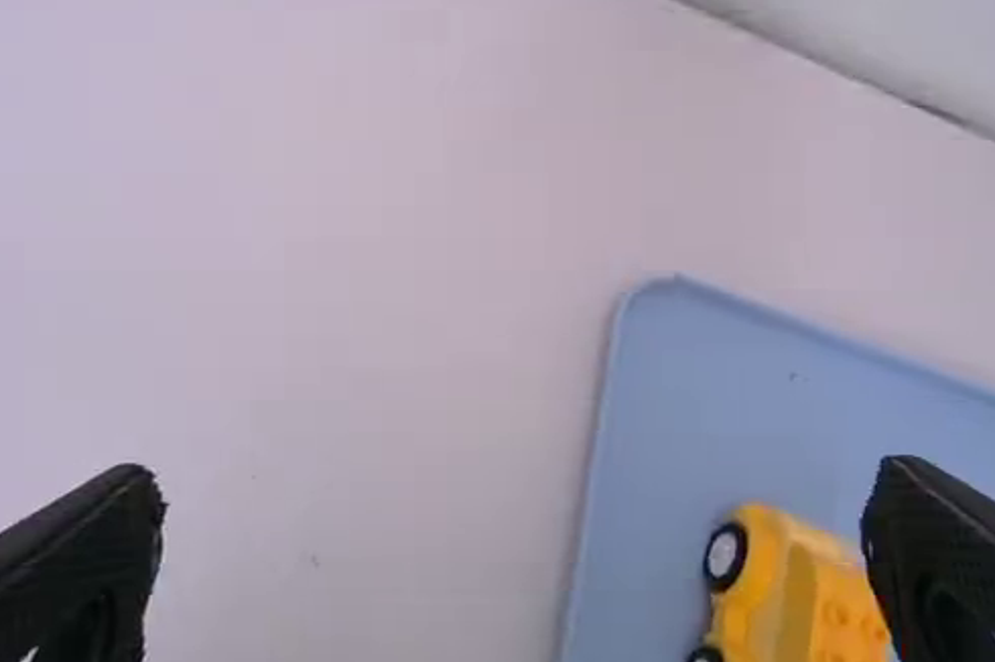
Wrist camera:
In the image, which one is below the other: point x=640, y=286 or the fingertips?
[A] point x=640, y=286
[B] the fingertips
[B] the fingertips
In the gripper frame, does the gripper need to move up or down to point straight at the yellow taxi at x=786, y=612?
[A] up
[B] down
[B] down
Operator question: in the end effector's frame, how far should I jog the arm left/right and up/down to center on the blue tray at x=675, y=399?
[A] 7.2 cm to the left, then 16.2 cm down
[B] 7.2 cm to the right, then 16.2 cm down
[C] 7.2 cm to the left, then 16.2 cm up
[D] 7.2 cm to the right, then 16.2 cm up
[B] 7.2 cm to the right, then 16.2 cm down
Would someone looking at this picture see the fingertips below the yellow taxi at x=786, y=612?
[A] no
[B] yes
[A] no
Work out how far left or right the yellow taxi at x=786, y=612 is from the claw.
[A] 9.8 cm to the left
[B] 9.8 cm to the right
[B] 9.8 cm to the right
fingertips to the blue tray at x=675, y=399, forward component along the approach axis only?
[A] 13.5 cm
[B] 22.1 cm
[B] 22.1 cm
